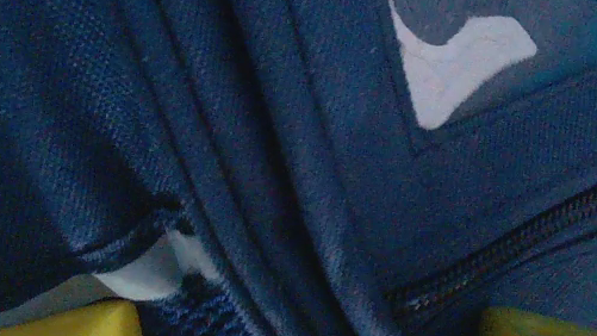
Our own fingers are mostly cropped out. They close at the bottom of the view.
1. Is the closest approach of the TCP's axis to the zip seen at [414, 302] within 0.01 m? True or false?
false
